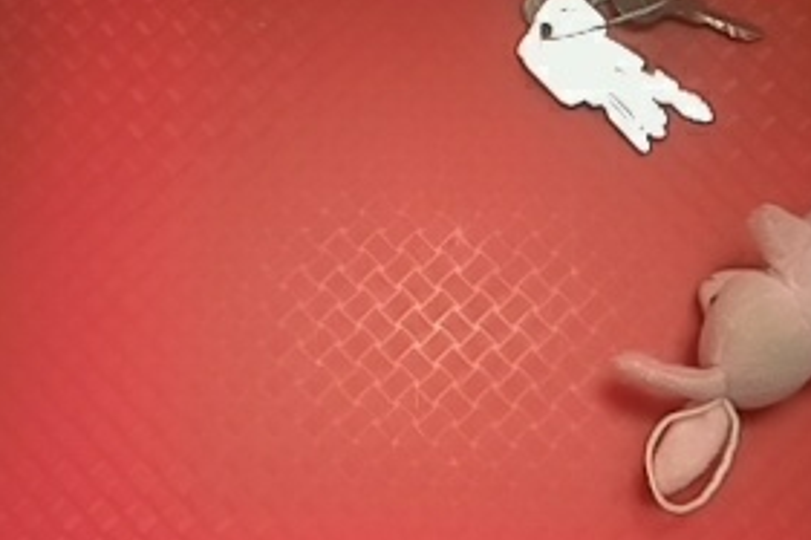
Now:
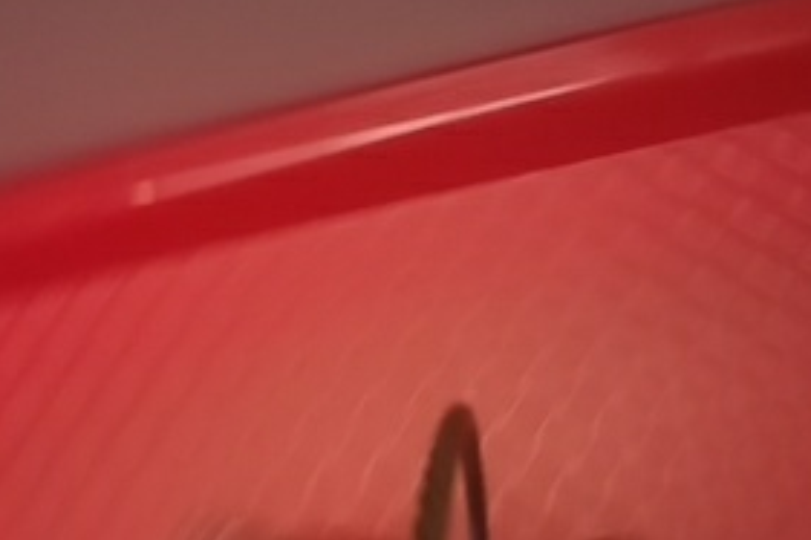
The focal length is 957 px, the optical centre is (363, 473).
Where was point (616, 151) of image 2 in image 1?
out of view
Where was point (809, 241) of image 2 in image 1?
out of view
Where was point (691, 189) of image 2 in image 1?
out of view
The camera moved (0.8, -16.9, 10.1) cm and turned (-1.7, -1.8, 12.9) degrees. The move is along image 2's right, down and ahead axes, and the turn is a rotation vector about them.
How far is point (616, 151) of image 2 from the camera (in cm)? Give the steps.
In image 1: out of view, so can't triangulate
Estimated depth ≈ 20.2 cm
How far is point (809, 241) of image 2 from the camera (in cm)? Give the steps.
In image 1: out of view, so can't triangulate
Estimated depth ≈ 19.9 cm
